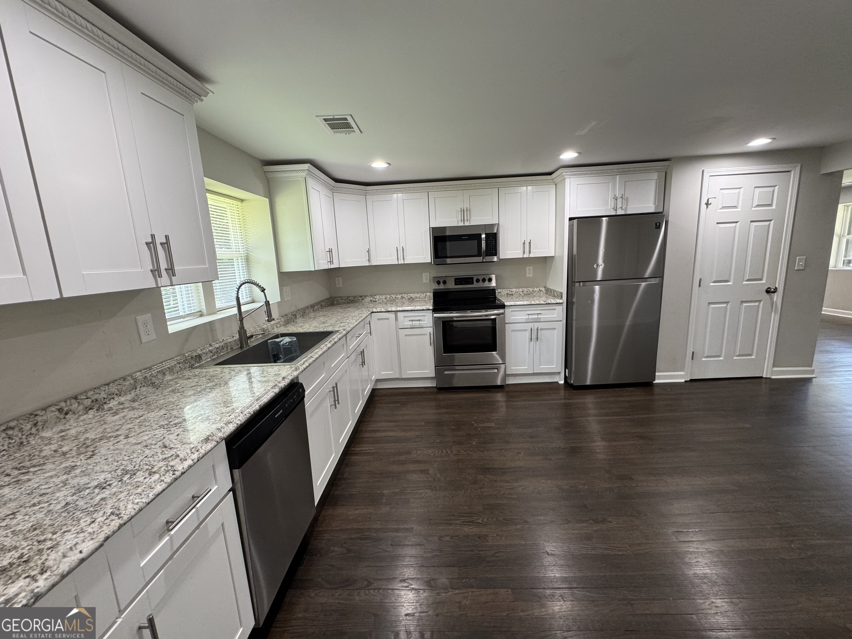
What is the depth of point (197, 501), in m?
0.948
